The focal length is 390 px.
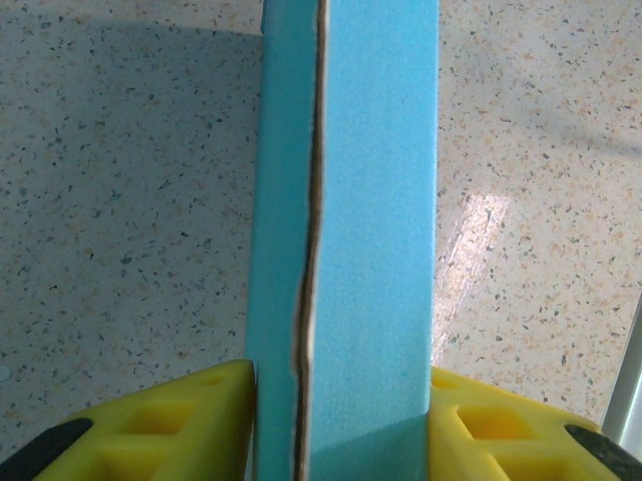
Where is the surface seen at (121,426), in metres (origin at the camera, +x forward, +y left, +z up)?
(0.063, 0.032, -0.030)

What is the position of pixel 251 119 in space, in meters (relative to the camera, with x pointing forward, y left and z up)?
(0.198, 0.035, 0.061)

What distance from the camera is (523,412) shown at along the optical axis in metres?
0.07

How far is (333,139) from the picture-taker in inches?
2.63

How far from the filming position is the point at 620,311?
0.690 feet

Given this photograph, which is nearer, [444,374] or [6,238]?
[444,374]

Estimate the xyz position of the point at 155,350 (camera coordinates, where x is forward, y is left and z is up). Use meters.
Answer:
(0.182, 0.077, -0.052)

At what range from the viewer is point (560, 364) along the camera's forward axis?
204 millimetres

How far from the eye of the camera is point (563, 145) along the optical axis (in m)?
0.22

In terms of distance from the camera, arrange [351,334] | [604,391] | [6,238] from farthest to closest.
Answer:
[604,391] > [6,238] > [351,334]

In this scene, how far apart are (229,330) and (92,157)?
10.6 cm

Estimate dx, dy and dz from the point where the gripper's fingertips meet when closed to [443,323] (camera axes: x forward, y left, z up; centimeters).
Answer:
(10.6, -6.1, -0.8)

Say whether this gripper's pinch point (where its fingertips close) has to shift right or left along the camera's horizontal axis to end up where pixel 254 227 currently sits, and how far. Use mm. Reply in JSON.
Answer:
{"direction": "left", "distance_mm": 34}

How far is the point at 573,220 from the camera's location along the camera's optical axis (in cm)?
21.2

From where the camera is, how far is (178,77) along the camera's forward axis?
196 millimetres

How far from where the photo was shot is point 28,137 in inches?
7.27

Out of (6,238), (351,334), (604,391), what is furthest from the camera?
(604,391)

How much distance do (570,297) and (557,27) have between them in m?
0.15

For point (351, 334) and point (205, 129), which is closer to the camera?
point (351, 334)

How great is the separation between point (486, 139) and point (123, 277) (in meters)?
0.20

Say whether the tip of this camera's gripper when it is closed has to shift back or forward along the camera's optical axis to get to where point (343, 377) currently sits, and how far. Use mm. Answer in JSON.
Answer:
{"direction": "back", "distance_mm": 28}

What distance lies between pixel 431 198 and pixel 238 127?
0.15 m

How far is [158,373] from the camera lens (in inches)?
7.15

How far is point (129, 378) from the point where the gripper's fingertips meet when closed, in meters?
0.13

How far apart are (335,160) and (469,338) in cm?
16.5

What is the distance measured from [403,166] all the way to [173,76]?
0.17 metres
